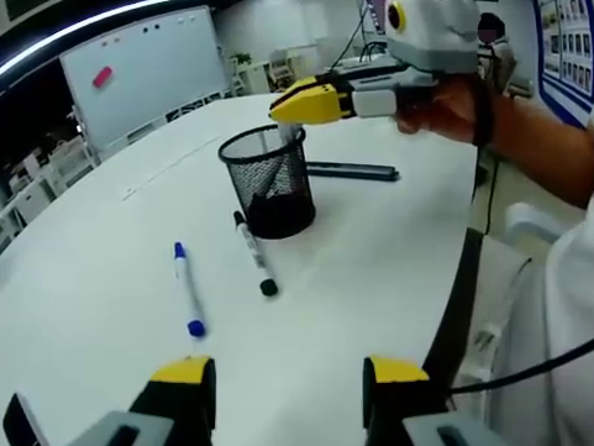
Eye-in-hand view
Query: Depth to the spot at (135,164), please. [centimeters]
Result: approximately 64.7 cm
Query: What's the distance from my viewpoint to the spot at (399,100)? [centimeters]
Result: approximately 17.8 cm
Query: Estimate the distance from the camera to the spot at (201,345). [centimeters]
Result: approximately 18.8 cm
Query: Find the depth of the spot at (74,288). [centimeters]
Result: approximately 27.3 cm
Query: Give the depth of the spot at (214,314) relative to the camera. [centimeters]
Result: approximately 21.2 cm
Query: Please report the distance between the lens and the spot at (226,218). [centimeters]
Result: approximately 32.5 cm
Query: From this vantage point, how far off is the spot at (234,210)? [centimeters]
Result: approximately 33.5 cm
